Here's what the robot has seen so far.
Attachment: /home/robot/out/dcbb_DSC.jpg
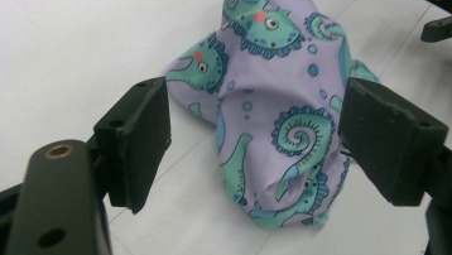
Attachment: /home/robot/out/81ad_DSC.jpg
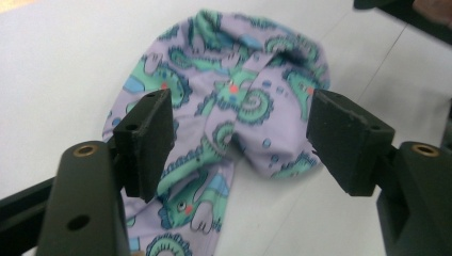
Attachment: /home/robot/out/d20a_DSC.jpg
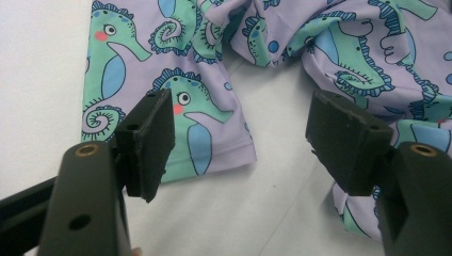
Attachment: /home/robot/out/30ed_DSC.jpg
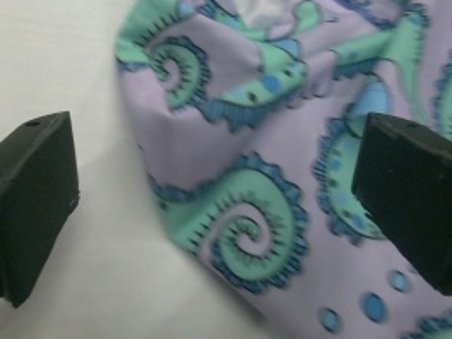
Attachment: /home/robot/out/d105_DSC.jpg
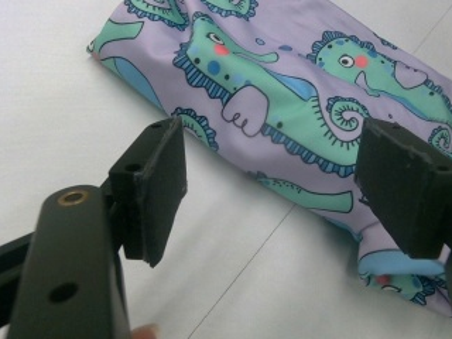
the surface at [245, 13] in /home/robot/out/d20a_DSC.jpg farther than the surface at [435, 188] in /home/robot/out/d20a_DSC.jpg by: 4 inches
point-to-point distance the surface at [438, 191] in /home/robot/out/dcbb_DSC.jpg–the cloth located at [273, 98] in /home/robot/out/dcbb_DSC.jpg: 4 inches
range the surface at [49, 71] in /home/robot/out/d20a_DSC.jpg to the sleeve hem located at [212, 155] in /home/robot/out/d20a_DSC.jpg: 5 inches
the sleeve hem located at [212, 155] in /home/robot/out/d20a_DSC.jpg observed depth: 6 inches
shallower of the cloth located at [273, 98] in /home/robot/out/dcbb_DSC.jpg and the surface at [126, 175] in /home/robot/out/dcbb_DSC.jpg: the surface at [126, 175] in /home/robot/out/dcbb_DSC.jpg
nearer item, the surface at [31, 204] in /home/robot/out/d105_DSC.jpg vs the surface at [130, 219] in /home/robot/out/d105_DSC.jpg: the surface at [130, 219] in /home/robot/out/d105_DSC.jpg
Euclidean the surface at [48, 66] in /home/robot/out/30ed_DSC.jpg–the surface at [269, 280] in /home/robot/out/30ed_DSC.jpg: 4 inches
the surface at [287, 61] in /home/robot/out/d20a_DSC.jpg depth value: 8 inches
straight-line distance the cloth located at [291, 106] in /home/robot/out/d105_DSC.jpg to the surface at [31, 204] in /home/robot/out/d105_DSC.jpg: 5 inches
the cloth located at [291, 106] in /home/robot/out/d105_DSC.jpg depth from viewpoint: 6 inches
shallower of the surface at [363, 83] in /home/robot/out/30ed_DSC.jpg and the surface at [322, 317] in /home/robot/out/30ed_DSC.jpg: the surface at [322, 317] in /home/robot/out/30ed_DSC.jpg
